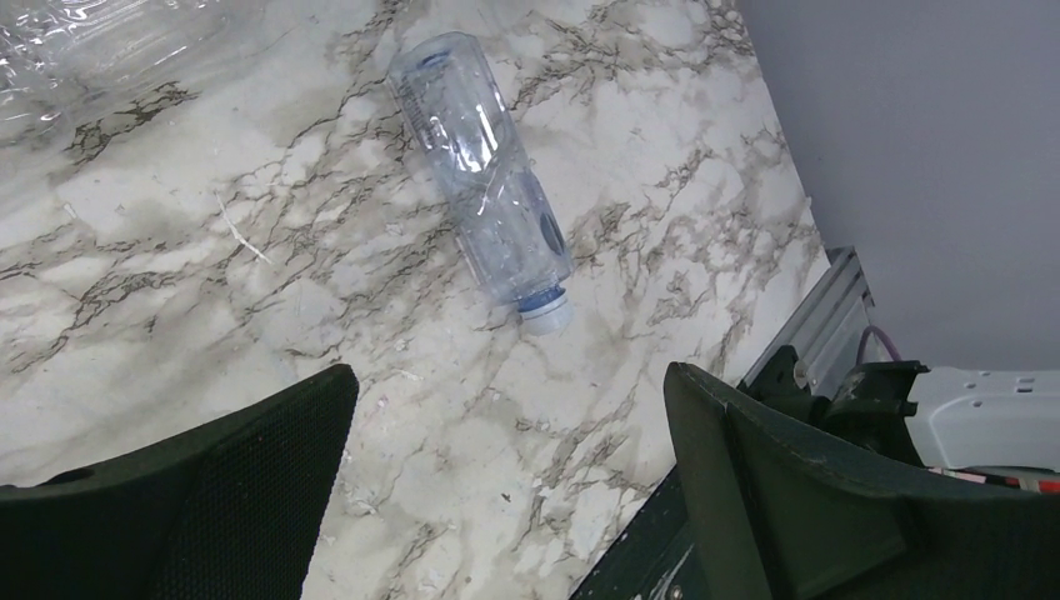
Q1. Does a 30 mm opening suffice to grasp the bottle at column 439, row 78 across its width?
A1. no

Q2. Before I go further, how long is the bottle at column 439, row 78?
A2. 183 mm

